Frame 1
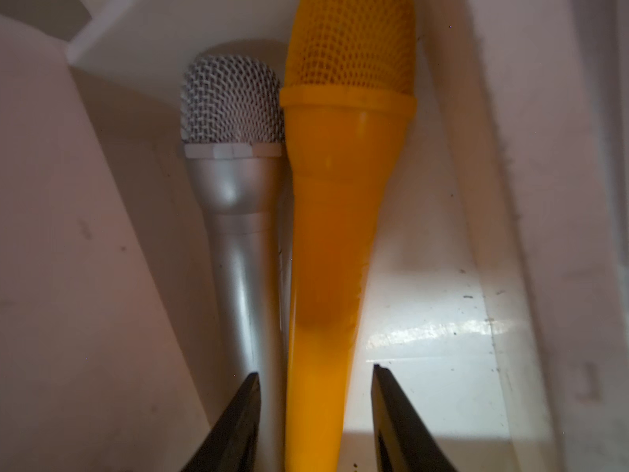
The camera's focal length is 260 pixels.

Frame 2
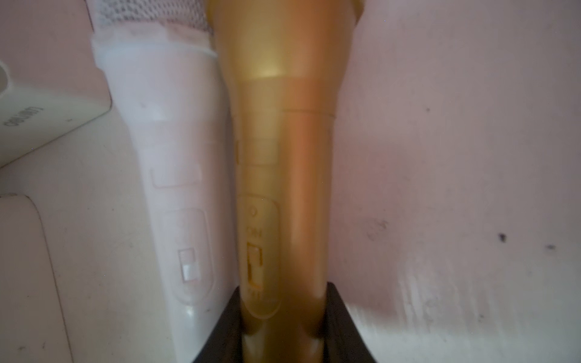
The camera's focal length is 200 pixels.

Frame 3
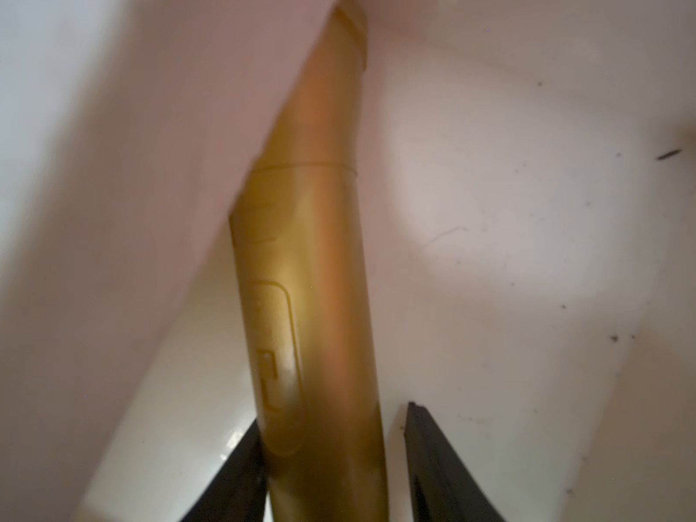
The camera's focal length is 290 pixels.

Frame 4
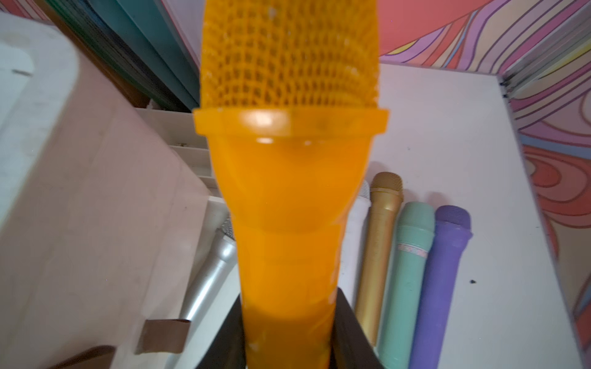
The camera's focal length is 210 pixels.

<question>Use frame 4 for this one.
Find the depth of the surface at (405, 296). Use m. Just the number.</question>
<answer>0.265</answer>
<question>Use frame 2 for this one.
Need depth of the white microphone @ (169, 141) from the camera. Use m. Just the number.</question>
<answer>0.077</answer>
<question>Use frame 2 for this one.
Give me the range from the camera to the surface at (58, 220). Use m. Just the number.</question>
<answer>0.157</answer>
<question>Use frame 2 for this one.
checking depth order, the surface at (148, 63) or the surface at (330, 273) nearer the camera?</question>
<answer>surface at (148, 63)</answer>
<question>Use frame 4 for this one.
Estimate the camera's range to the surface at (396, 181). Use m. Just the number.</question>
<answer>0.301</answer>
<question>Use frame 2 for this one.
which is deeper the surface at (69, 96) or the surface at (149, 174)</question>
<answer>surface at (69, 96)</answer>
